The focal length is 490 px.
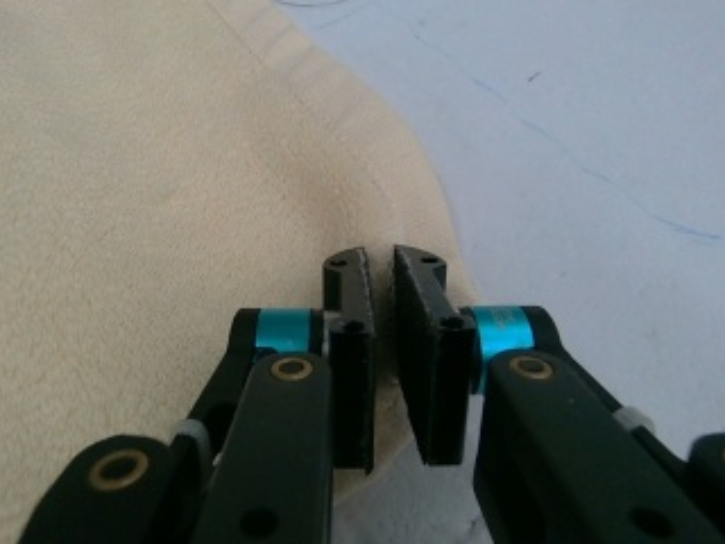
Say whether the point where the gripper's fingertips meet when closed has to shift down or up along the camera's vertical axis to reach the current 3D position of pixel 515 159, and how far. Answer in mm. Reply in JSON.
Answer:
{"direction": "up", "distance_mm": 36}

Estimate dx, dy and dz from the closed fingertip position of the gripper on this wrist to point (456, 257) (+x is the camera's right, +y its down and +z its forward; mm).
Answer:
(20, -10, 1)

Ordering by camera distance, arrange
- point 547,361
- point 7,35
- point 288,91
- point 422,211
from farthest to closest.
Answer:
point 7,35 → point 288,91 → point 422,211 → point 547,361

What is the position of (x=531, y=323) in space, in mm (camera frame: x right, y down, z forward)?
(27, 8, 82)

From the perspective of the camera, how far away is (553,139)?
13.4 centimetres

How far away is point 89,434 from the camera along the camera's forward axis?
86mm

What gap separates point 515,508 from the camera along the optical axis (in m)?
0.07

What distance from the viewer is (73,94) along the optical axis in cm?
13.4

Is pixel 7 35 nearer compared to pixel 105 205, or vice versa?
pixel 105 205

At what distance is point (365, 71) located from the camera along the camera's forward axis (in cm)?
14.4

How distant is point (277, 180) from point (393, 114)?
0.04 meters

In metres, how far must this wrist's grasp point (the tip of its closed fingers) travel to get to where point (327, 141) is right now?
0.04

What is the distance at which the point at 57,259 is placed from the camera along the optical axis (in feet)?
0.34

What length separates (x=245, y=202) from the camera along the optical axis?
109 millimetres

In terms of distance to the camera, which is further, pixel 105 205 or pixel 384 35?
pixel 384 35

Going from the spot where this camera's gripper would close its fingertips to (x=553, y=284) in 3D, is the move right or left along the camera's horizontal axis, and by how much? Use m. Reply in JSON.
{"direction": "right", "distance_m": 0.043}

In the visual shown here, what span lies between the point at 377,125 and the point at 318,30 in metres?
0.05

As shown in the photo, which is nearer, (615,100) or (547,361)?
(547,361)

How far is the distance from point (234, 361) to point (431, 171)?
2.84 inches

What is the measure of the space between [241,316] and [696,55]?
14.6cm

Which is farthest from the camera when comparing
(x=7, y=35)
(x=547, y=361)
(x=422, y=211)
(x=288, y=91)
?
(x=7, y=35)

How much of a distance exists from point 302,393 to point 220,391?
0.049 feet

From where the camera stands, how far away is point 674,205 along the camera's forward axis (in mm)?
125

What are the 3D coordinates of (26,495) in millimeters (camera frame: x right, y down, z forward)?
(-59, 39, 82)

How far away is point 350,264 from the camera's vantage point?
94 millimetres

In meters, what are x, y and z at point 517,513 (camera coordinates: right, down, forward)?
(0.020, 0.032, 0.066)

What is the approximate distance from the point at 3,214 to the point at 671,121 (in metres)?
0.17
